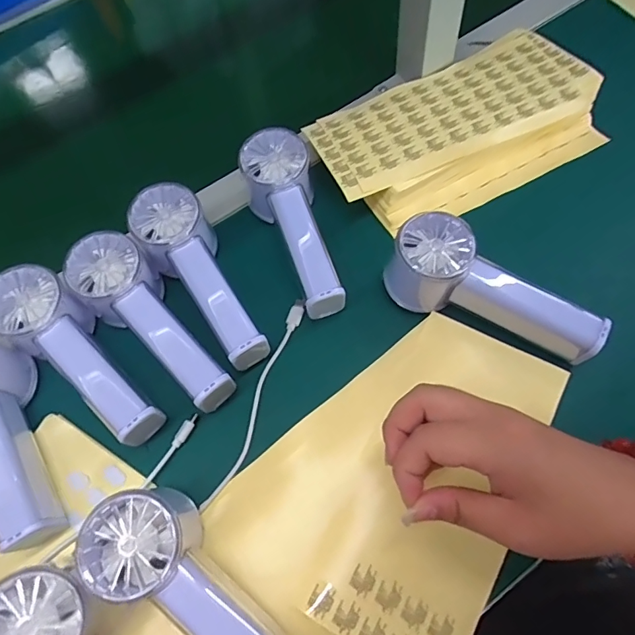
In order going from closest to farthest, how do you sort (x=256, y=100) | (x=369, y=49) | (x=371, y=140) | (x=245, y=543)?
(x=245, y=543)
(x=371, y=140)
(x=369, y=49)
(x=256, y=100)

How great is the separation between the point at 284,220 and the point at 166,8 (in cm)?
72.3

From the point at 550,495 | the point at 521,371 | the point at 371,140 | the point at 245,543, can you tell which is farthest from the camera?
the point at 371,140

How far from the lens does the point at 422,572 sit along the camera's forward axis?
0.286 m

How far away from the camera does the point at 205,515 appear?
0.310m

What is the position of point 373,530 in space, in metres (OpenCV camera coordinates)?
(0.035, 0.134, 0.296)

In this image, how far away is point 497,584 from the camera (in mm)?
281

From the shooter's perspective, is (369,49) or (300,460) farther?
(369,49)

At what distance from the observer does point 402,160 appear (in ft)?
1.289

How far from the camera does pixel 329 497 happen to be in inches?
12.20

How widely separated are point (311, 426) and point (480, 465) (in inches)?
5.22

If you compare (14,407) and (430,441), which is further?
(14,407)

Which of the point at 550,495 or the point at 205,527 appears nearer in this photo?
the point at 550,495

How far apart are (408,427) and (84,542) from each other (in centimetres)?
18.7

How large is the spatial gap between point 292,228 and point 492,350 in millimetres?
174

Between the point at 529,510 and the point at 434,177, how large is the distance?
26.6cm

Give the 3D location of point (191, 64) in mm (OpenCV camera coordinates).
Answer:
(-247, -494, 915)

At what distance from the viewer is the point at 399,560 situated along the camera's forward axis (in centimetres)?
28.8

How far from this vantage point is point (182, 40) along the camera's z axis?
2.904 ft

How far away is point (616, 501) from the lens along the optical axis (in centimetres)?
22.3

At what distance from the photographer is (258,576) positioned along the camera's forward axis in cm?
29.0

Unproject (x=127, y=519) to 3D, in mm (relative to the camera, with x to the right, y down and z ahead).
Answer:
(-105, 112, 260)

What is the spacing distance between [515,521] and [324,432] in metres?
0.138
